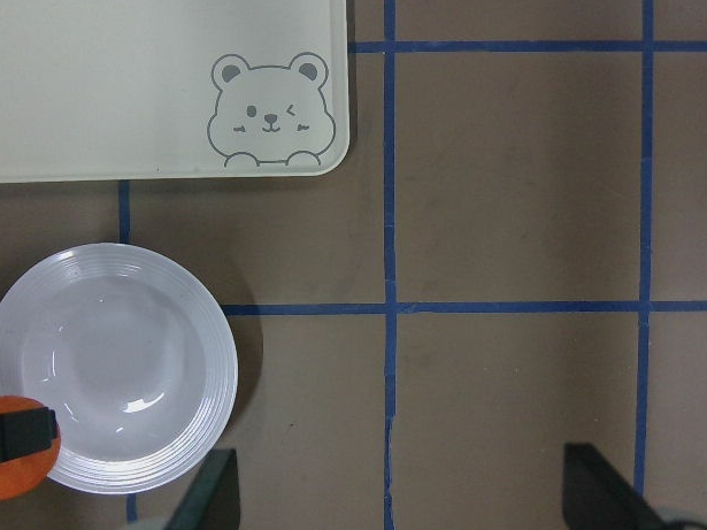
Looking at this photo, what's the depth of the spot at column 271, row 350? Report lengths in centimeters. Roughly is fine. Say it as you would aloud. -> fifty centimetres
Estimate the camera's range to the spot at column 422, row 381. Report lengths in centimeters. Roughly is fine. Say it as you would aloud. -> fifty centimetres
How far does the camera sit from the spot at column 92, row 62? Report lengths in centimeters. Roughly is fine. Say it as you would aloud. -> forty-eight centimetres
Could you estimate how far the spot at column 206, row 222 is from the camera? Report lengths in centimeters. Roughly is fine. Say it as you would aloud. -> forty-nine centimetres
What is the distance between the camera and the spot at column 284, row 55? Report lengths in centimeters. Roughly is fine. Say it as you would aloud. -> forty-eight centimetres
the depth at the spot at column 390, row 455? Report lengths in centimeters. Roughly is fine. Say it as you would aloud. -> fifty centimetres
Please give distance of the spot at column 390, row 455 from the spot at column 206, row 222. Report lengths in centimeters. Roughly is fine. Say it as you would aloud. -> twenty-eight centimetres
